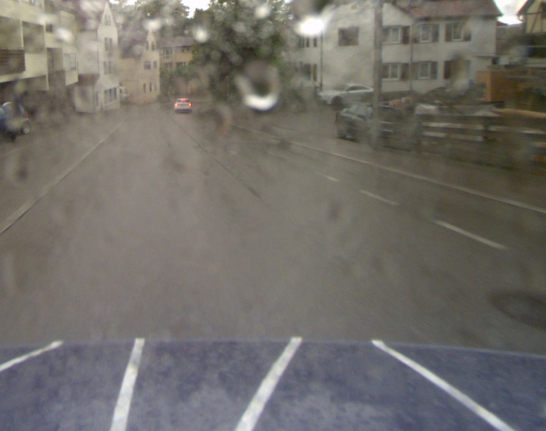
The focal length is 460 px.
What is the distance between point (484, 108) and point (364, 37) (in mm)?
18270

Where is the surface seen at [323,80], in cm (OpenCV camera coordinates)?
(352, -967, 3447)

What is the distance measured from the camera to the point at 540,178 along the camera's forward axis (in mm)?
9356

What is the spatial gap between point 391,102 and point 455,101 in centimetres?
928

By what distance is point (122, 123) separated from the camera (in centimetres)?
2814

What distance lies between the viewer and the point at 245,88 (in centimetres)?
3324

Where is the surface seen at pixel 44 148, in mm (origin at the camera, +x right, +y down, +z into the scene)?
(-7669, -2048, 14393)

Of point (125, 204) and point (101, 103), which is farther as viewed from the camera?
point (101, 103)

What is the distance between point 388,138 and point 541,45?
21.8 m

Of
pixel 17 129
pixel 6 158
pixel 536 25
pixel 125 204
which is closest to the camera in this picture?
pixel 125 204

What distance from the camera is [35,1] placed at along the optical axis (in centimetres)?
2189

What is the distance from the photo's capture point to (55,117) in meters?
32.7

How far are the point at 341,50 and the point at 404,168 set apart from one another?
2459 centimetres

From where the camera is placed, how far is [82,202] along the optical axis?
24.5 ft

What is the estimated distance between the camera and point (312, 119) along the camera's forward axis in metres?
27.1

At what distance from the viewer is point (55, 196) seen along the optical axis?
306 inches

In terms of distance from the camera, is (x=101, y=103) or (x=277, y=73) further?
(x=101, y=103)

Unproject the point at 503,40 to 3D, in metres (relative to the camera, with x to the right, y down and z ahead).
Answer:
(15.84, -12.69, 36.91)

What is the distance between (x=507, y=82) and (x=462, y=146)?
20.6ft

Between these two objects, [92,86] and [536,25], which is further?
[92,86]

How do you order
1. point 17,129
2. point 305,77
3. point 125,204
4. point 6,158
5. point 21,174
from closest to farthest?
point 125,204, point 21,174, point 6,158, point 17,129, point 305,77

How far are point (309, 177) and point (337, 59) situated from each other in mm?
25977

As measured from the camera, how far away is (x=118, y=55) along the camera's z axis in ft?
154
